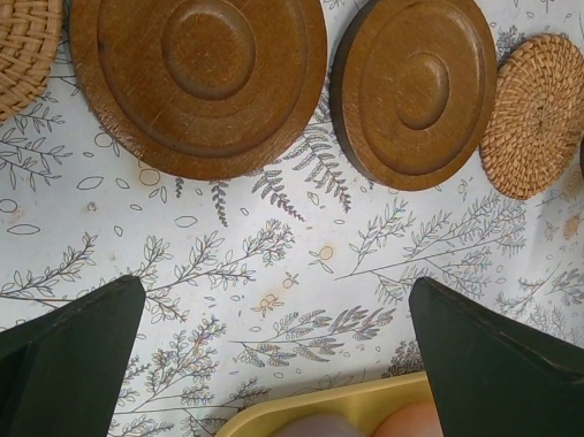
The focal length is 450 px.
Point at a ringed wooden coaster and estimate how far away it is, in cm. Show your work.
Location: (199, 41)
Edge pixels: (74, 63), (325, 63)
Span in pixels = 325 − 74 = 251 px
Physical span ≈ 10.7 cm
Distance = focal length × physical span / span in pixels = 450 × 10.7 / 251 = 19.2 cm
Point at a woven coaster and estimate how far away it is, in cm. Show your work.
Location: (532, 137)
Edge pixels: (517, 198), (557, 35)
Span in pixels = √((557 − 517)² + (198 − 35)²) = 168 px
Physical span ≈ 10.7 cm
Distance = focal length × physical span / span in pixels = 450 × 10.7 / 168 = 28.7 cm
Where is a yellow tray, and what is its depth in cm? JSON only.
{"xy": [366, 404], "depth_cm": 29.6}
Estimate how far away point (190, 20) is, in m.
0.18
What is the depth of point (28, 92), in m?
0.16
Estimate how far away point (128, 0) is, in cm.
16.6
